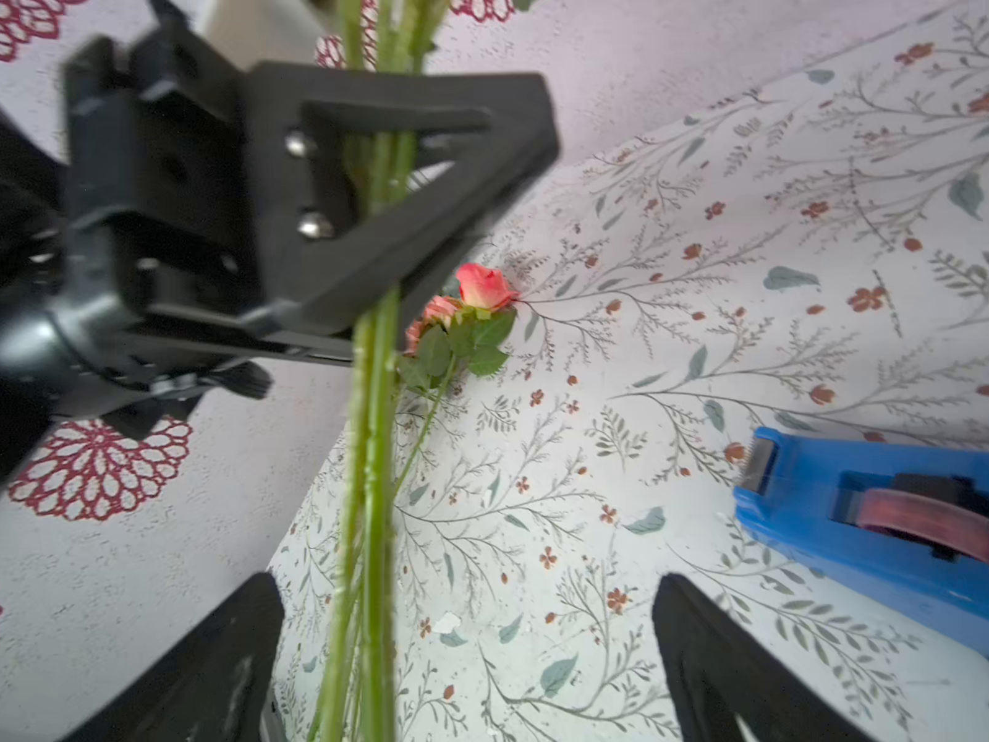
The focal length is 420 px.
1. Are my fingertips within 0.09 meters of the blue tape dispenser near (x=908, y=514)? (yes/no)
No.
